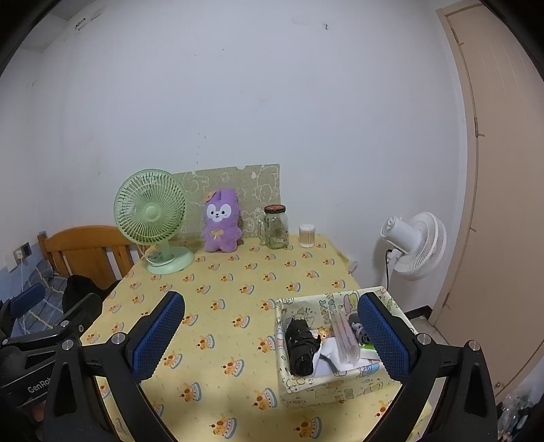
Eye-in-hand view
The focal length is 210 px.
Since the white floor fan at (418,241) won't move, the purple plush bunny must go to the right in the image to meet it.
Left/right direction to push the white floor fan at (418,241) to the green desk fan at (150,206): left.
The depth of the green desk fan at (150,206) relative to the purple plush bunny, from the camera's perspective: closer.
